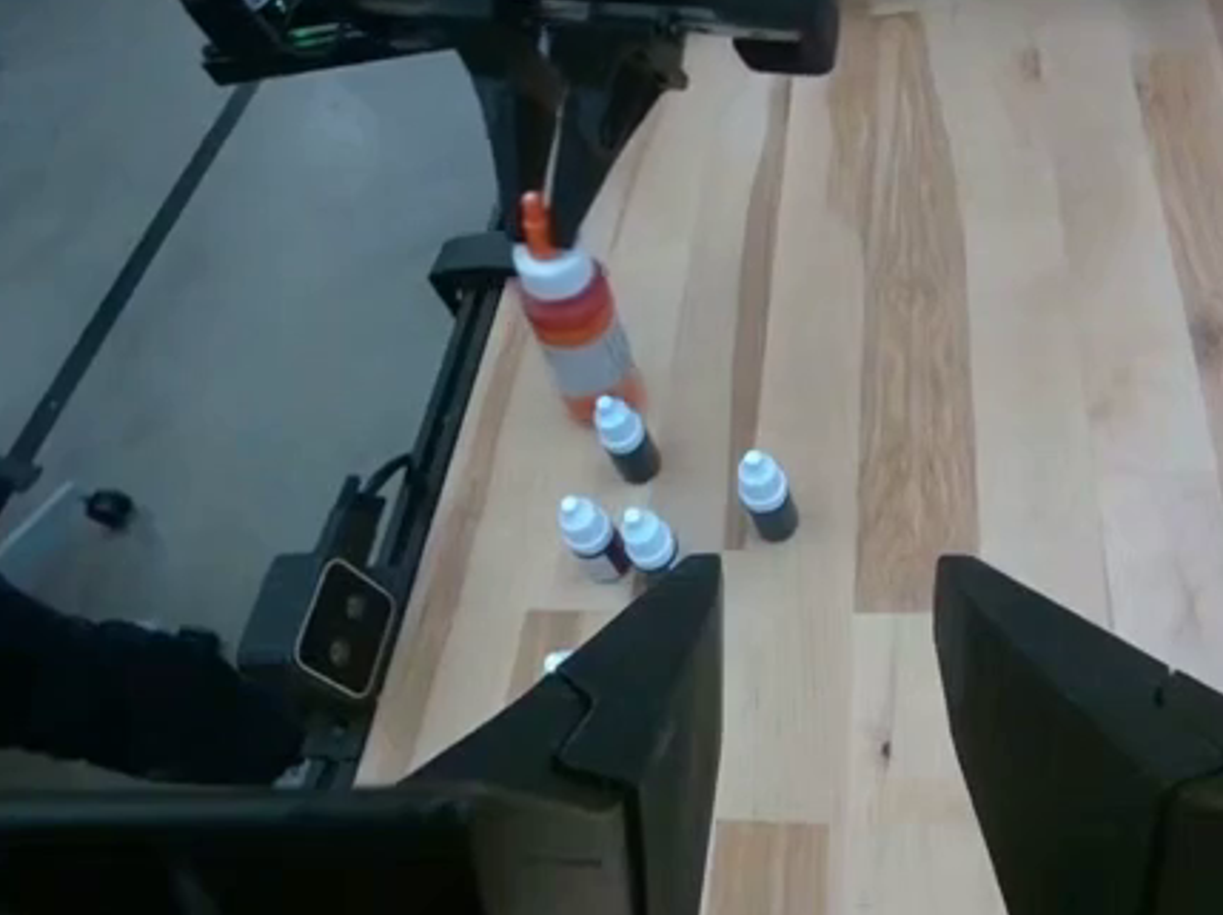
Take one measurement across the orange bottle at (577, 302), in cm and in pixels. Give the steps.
True size ≈ 3.3 cm
Opposite edges: (527, 320), (608, 292)
Size in the image = √((608 − 527)² + (320 − 292)²) = 86 px
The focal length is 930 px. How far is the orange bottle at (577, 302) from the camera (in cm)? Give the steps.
Depth = focal length × true size / size in the image = 930 × 3.3 / 86 = 35.7 cm
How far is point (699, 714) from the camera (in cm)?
8.2
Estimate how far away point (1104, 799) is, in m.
0.067
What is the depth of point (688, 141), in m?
0.514
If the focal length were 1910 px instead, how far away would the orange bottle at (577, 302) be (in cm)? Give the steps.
Depth = focal length × true size / size in the image = 1910 × 3.3 / 86 = 73.3 cm
